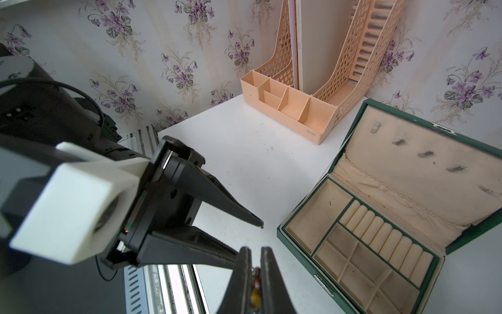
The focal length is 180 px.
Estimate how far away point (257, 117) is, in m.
0.627
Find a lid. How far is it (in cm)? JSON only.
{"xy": [426, 172], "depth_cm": 29.7}
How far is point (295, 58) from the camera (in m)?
0.484
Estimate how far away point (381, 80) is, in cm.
59.9
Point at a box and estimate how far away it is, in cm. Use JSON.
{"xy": [405, 198], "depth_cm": 32.6}
